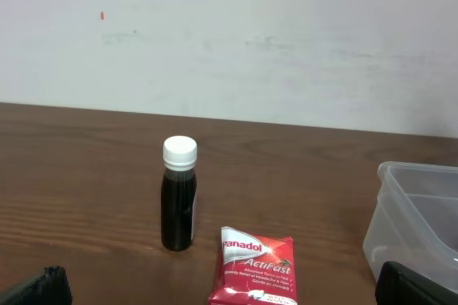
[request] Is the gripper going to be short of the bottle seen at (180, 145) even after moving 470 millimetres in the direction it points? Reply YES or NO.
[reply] NO
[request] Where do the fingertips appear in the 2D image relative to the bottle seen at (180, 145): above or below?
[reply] Below
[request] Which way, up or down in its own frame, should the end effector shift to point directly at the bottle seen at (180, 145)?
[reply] Down
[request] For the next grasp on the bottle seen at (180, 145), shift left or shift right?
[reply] Left
